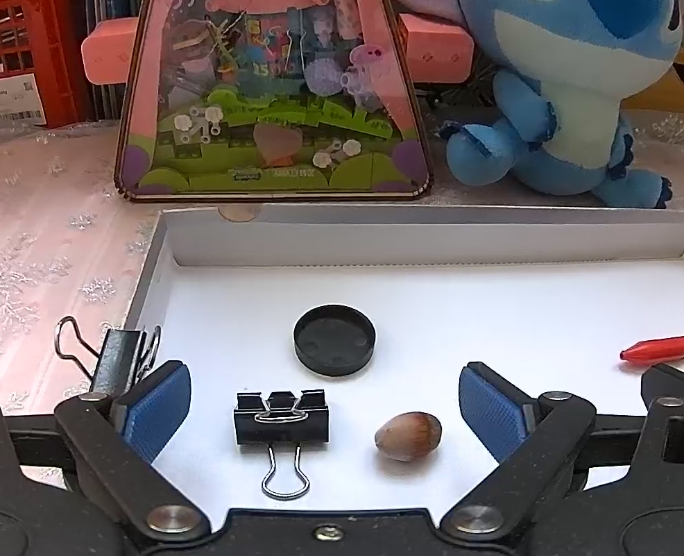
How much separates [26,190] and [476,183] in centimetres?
27.6

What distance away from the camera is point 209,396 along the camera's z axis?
195 millimetres

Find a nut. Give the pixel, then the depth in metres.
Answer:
(408, 434), 0.173 metres

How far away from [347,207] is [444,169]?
0.341 feet

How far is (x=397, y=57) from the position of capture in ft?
0.796

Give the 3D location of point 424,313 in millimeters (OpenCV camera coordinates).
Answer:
(37, 16, 234)

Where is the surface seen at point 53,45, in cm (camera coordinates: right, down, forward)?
(-20.2, -16.0, 29.5)

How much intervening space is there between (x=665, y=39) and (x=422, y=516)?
0.292 meters

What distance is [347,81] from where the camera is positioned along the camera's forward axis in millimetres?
257

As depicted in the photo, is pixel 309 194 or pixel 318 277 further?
pixel 309 194

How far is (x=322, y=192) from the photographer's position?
0.295m

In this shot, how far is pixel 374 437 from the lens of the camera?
0.188m

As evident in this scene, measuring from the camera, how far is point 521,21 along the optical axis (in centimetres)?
23.7

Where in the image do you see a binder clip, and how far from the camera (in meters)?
(282, 420), 0.176 meters

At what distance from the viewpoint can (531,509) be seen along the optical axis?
0.064 m

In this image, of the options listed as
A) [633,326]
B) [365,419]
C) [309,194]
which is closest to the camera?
[365,419]

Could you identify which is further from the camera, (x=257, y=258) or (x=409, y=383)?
(x=257, y=258)

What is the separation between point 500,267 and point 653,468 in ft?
0.640

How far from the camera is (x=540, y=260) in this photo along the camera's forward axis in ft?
0.841
